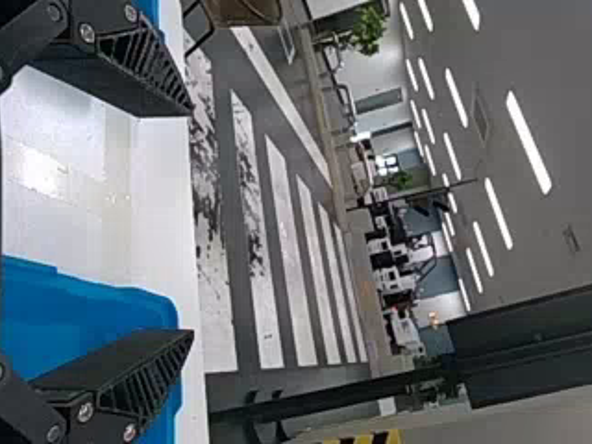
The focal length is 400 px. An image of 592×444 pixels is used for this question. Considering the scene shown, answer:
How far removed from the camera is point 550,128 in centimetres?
371.8

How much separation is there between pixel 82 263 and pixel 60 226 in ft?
0.152

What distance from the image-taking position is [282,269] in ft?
11.566

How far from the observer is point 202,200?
2.467 metres

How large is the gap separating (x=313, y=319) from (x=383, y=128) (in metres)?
5.281

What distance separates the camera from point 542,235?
4643 millimetres

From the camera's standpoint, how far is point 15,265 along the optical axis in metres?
0.324

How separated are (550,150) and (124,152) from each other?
14.410 ft

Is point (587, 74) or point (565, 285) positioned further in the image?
point (565, 285)

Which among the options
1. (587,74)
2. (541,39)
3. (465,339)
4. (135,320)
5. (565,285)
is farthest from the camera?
(565,285)

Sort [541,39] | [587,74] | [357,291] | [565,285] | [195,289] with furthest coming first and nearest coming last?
1. [357,291]
2. [565,285]
3. [541,39]
4. [587,74]
5. [195,289]

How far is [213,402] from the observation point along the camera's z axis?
2.021 meters

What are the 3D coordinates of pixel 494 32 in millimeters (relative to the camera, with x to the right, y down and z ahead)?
(2356, -2254, 4507)

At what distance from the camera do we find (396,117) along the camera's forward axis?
8.068 metres

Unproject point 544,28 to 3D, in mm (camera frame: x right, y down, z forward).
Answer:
(2230, -1741, 3360)

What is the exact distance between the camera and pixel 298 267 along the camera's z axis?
13.099 feet

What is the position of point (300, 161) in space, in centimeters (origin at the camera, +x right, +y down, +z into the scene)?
(7.5, -80.3, 538.9)

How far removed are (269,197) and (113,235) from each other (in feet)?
10.465

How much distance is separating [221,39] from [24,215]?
3.581m

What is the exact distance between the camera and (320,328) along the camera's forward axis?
4198 mm

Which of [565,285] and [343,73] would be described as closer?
[565,285]

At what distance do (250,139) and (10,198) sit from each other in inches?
130.11

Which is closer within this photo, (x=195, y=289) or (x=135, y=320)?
(x=135, y=320)
